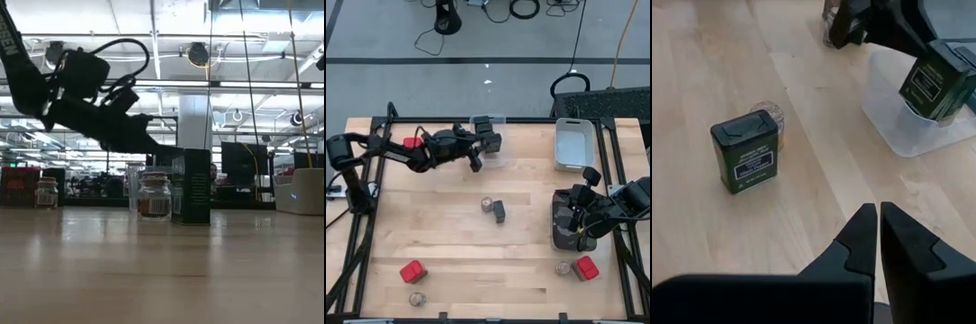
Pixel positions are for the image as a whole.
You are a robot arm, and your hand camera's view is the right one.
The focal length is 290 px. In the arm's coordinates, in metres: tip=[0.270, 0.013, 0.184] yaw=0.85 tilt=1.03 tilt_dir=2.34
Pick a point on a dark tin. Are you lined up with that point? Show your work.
Dark tin: pixel (747, 155)
Where the gripper would land if lowered vertically: (830, 317)
Error right in the picture ≈ -0.092 m
Error up in the picture ≈ 0.126 m
Picture right, in the arm's axes = (cos(yaw), sin(yaw)) = (cos(0.85), sin(0.85)) = (0.660, 0.751)
Picture up, in the arm's axes = (-sin(yaw), cos(yaw)) = (-0.751, 0.660)
Move = error right · picture right + error up · picture up = -0.092 · (0.660, 0.751) + 0.126 · (-0.751, 0.660) = (-0.155, 0.014) m
New position = tip + move = (0.270, 0.013) + (-0.155, 0.014) = (0.115, 0.027) m
Distance to move = √((-0.155)² + 0.014²) = 0.156 m
Lined up (within 0.02 m)? 0.156 ≥ 0.02, so no
